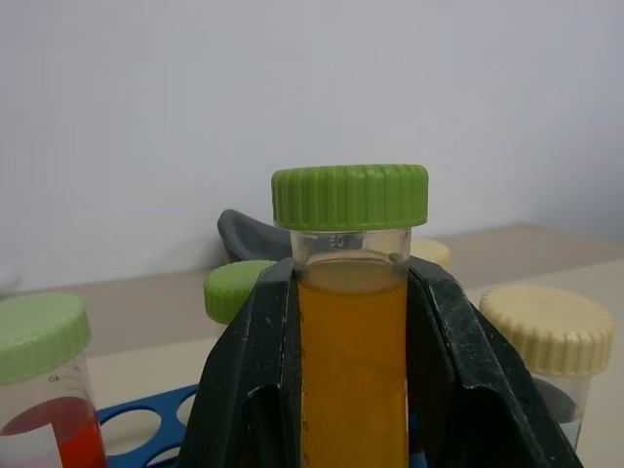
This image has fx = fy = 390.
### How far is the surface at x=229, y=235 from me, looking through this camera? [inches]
roughly 17.6 inches

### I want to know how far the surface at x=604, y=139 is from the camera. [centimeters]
roughly 81.9 centimeters

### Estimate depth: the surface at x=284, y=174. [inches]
roughly 3.0 inches

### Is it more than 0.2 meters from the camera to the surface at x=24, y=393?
no

